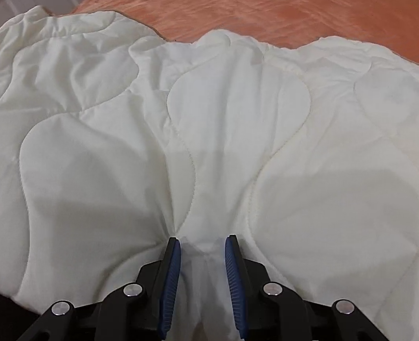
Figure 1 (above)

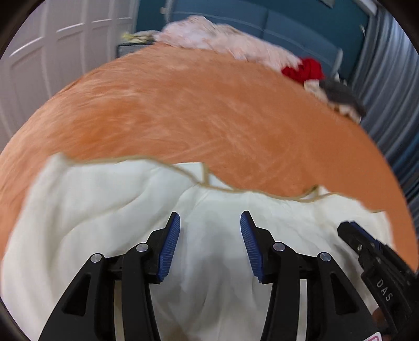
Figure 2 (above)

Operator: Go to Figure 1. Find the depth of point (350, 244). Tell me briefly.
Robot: Depth: 10.0 centimeters.
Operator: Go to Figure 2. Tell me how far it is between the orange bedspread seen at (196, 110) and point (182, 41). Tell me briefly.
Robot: About 99.7 centimeters, straight-line.
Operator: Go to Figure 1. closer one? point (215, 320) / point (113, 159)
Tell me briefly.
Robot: That would be point (215, 320).
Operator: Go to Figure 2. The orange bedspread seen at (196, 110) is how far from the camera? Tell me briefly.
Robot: Looks like 32.0 centimeters.
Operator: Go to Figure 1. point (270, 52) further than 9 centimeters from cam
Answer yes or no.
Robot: Yes.
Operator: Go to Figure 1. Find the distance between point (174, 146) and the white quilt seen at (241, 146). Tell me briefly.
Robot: Roughly 4.0 centimeters in a straight line.
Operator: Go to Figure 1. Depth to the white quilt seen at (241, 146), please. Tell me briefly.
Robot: The depth is 13.7 centimeters.
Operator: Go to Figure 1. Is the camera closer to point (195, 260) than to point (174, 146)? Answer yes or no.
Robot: Yes.
